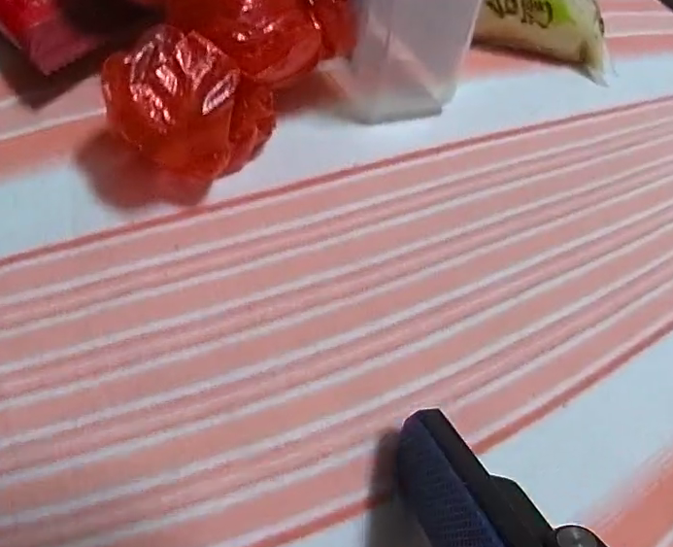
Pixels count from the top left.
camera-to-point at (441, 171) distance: 0.17 m
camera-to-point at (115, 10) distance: 0.16 m
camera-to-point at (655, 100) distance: 0.23 m
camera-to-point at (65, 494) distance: 0.10 m
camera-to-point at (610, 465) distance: 0.13 m
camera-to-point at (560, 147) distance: 0.19 m
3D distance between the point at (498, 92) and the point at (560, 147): 0.03 m
